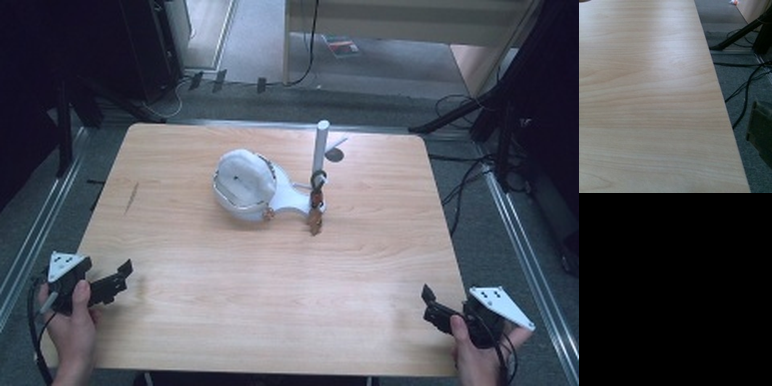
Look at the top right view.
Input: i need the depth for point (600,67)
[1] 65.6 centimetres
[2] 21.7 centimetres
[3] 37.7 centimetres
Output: 2
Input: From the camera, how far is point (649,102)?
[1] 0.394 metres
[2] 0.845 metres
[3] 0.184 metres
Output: 3
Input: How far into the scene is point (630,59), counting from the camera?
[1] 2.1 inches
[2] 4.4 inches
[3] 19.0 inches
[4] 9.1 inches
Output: 4
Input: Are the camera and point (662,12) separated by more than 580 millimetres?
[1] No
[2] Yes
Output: 1
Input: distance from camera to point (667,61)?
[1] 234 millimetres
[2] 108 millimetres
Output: 1
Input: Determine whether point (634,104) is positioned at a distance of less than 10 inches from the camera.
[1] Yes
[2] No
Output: 1
